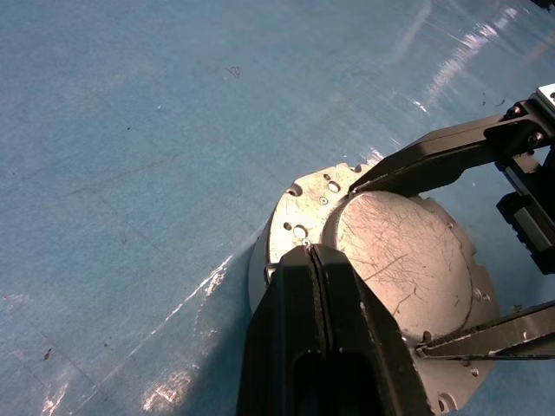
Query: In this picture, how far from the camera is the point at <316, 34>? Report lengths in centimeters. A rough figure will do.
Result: about 29 cm
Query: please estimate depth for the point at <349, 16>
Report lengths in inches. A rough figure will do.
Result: about 13 in
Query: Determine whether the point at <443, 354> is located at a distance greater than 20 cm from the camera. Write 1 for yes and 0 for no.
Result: 0
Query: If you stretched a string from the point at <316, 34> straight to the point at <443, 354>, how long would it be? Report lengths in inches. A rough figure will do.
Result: about 11 in
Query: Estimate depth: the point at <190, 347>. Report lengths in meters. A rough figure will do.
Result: about 0.13 m
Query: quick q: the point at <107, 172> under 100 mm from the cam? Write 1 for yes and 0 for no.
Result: 0
